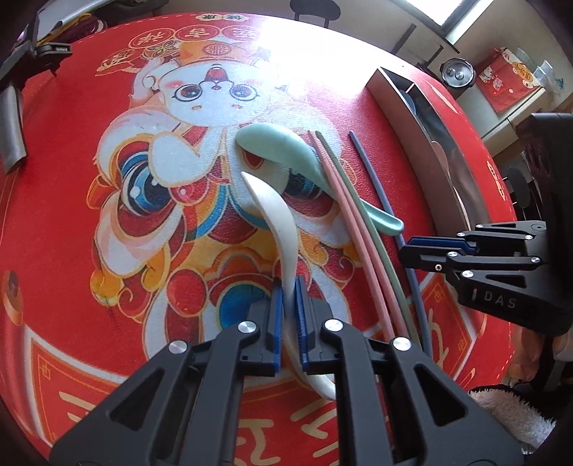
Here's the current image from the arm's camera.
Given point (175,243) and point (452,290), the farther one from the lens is point (452,290).
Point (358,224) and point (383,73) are 0.23 metres apart.
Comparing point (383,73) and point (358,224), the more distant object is point (383,73).
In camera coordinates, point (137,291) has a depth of 0.11 metres.
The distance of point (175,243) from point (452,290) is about 0.26 metres.
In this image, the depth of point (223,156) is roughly 0.15 metres.
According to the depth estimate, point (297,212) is 0.15 metres from the camera.
